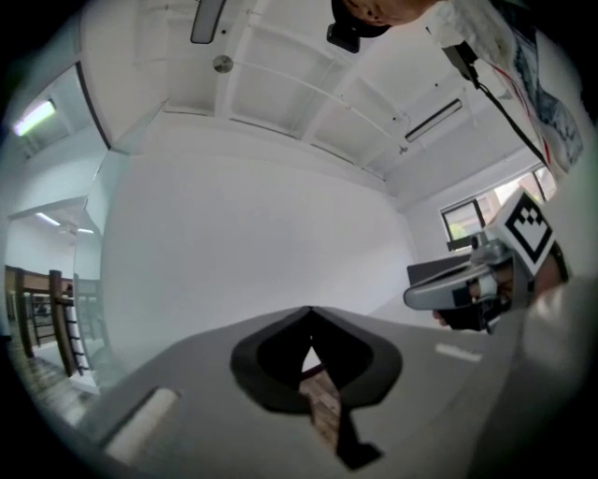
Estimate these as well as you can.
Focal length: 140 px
Q1. please estimate depth for the point at (x=377, y=239)
Report lengths in centimeters. Roughly is fine. Return JSON.
A1. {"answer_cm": 206}

Q2. please estimate depth for the point at (x=360, y=233)
Report lengths in centimeters. Roughly is fine. Return JSON.
A2. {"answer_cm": 188}

Q3. please estimate depth for the point at (x=278, y=198)
Report lengths in centimeters. Roughly is fine. Return JSON.
A3. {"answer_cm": 141}

Q4. please estimate depth for the point at (x=401, y=270)
Report lengths in centimeters. Roughly is fine. Return JSON.
A4. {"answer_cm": 219}

Q5. please estimate depth for the point at (x=381, y=145)
Report lengths in centimeters. Roughly is fine. Return JSON.
A5. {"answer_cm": 222}

